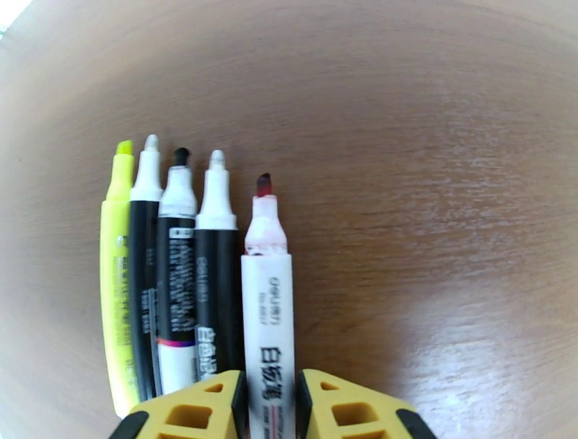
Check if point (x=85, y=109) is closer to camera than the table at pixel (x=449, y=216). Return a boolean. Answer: False
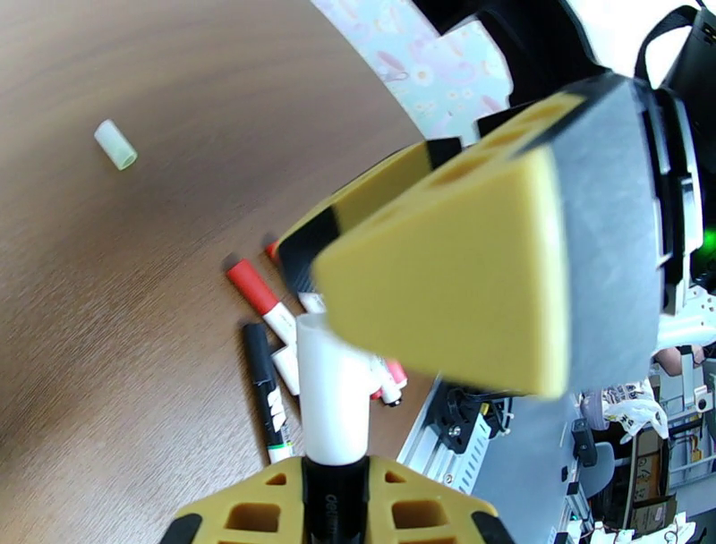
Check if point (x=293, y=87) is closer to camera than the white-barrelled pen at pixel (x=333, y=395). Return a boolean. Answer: False
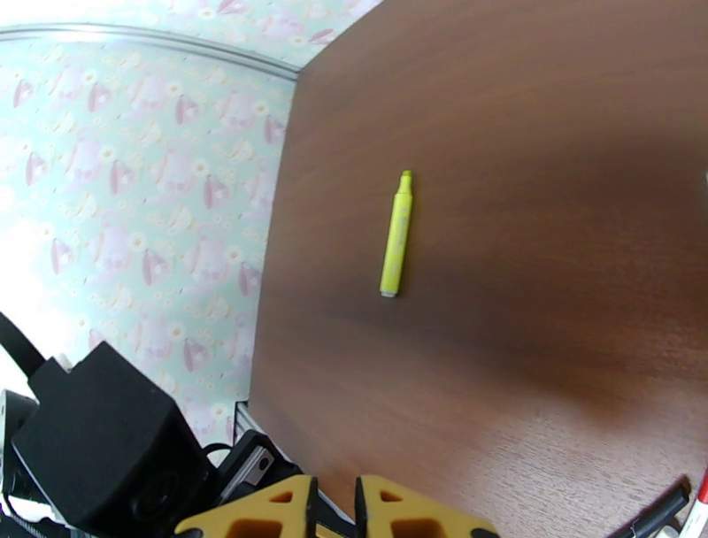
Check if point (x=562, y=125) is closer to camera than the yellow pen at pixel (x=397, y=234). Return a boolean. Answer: True
